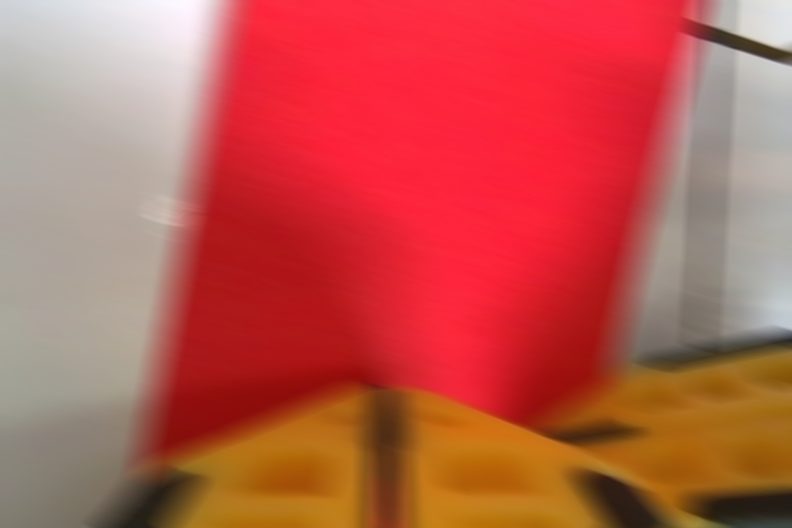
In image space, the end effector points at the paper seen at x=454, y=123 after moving up.
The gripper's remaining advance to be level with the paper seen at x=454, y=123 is 2.9 centimeters.
